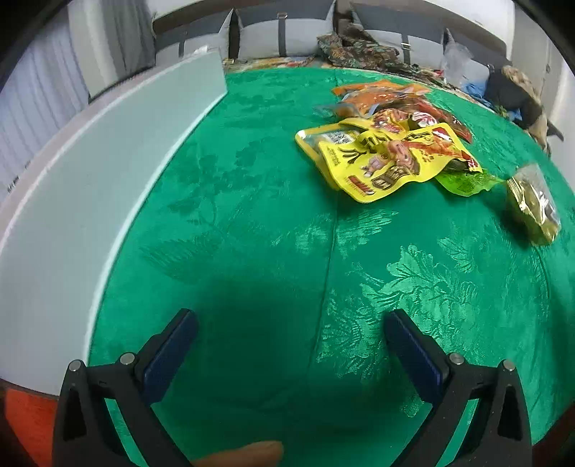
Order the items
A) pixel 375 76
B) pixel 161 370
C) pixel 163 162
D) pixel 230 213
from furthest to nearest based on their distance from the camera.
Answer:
1. pixel 375 76
2. pixel 163 162
3. pixel 230 213
4. pixel 161 370

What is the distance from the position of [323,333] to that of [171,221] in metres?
0.14

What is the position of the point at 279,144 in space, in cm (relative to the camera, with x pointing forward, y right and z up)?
(20.6, -1.1, 10.3)

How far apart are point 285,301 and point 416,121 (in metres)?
0.22

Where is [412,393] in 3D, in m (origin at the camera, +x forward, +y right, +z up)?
(0.086, 0.065, -0.078)

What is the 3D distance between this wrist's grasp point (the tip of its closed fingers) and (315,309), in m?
0.02

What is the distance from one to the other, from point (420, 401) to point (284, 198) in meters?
0.16

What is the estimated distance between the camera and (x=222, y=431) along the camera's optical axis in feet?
0.27

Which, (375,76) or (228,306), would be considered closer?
(228,306)

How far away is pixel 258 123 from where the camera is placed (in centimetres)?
23.8

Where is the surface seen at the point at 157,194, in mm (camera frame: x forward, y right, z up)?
(179, -126, 49)

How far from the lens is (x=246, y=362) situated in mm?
103

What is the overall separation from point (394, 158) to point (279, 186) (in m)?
0.09

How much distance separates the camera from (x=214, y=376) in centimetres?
9.9

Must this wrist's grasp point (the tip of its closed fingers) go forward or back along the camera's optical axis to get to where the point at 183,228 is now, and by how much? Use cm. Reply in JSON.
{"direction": "forward", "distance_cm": 2.3}

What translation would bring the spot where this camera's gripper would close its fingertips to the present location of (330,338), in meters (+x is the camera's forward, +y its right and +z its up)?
(-0.023, 0.021, -0.013)

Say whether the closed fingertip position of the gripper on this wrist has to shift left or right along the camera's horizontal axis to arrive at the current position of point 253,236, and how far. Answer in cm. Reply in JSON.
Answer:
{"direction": "left", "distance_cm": 2.4}

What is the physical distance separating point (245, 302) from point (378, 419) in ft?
0.33

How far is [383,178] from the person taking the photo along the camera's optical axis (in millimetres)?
131

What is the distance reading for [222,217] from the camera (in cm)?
15.6

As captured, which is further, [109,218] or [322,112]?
[322,112]

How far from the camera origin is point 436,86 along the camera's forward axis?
63.9 cm

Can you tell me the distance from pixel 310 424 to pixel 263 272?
0.09m

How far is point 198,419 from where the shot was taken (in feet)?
0.28

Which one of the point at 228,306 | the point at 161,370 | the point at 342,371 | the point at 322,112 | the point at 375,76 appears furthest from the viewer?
the point at 375,76

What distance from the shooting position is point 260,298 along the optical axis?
0.12 metres

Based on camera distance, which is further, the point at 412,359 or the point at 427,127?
the point at 427,127
